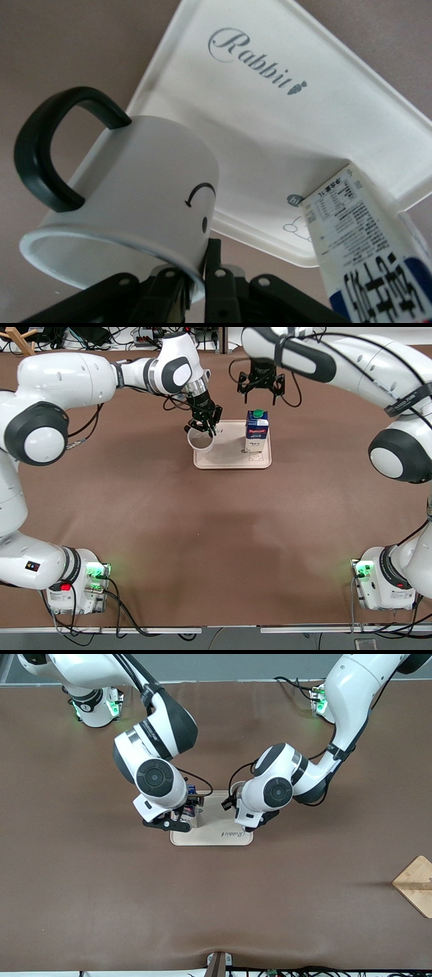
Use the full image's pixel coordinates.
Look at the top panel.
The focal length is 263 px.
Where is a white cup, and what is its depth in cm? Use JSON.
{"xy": [134, 195], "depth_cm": 12.4}
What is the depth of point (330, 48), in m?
0.20
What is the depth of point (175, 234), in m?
0.12
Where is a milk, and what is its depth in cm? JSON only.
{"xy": [364, 255], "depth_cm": 19.1}
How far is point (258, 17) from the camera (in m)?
0.19
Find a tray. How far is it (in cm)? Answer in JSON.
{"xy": [270, 122], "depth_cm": 23.8}
